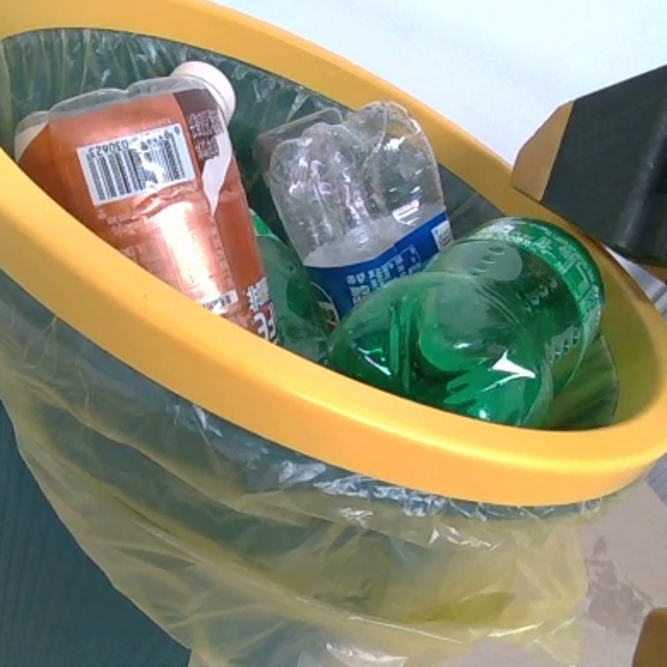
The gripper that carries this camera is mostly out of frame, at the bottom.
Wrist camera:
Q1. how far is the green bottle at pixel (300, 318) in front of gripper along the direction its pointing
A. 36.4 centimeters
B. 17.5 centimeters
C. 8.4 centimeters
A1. B

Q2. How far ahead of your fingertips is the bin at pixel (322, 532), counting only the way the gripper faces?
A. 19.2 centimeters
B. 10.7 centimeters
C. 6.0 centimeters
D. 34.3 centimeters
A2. C

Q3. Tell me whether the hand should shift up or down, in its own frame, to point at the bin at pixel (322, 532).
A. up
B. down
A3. B

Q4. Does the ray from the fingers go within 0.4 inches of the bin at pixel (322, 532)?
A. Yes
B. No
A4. B

